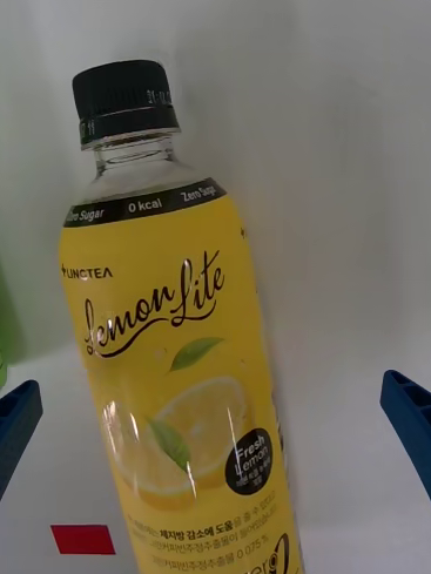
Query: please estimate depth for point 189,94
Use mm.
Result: Close to 170 mm.
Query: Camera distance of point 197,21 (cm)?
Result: The camera is 16.2 cm from point 197,21.
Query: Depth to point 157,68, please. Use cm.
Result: Estimated at 13.9 cm.
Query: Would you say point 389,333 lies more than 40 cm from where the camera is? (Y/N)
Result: N
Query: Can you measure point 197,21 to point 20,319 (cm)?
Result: It's about 15.5 cm.
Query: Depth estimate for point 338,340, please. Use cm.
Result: Approximately 18.6 cm.
